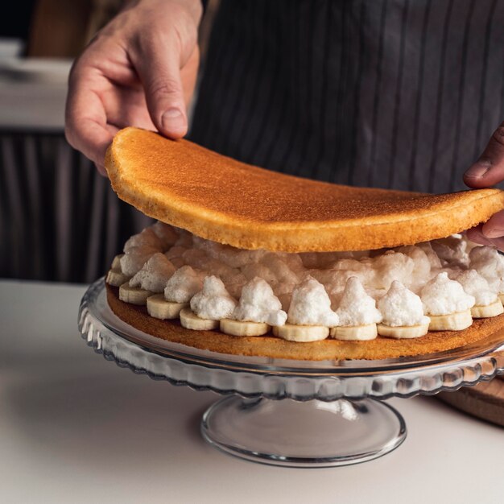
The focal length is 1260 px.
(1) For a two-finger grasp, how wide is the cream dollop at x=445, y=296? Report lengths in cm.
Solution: 4 cm.
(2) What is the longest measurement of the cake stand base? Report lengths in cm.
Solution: 15 cm.
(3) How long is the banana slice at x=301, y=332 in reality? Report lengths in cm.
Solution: 3 cm.
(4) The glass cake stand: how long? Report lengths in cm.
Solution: 27 cm.
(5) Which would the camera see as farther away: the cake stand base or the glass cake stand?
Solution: The cake stand base.
